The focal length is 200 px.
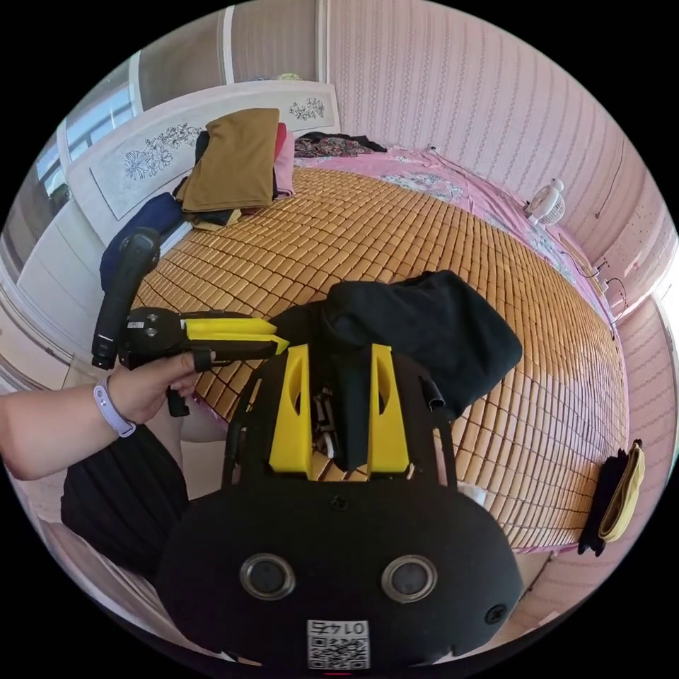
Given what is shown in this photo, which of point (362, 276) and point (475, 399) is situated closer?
point (475, 399)

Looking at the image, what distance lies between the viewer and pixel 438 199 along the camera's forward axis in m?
0.510

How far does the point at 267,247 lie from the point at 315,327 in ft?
0.722

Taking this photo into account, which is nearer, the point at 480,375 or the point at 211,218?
the point at 480,375

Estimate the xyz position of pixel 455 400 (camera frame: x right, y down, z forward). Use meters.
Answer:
(0.142, 0.065, 0.214)

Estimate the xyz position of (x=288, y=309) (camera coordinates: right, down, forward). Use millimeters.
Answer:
(-74, -55, 276)

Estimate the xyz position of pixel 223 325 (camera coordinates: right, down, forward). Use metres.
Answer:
(-0.121, -0.023, 0.185)

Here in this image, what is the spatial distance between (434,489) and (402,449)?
1.9 cm

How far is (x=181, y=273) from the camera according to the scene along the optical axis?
12.88 inches

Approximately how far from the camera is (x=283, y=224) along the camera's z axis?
39.4cm

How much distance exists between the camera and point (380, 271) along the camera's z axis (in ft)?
1.073

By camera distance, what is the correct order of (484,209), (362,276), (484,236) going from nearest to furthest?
(362,276) → (484,236) → (484,209)

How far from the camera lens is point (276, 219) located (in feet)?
1.339

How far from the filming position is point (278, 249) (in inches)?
13.49

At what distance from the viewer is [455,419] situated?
21.2 centimetres

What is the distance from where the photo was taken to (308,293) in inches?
11.68

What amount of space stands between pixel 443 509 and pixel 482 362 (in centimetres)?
23.9

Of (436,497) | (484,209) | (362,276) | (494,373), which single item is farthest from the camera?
(484,209)

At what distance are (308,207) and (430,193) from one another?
453mm

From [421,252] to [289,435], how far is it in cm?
41.6

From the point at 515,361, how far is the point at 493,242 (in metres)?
0.409

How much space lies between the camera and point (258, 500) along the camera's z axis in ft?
0.142

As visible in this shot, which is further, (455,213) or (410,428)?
(455,213)
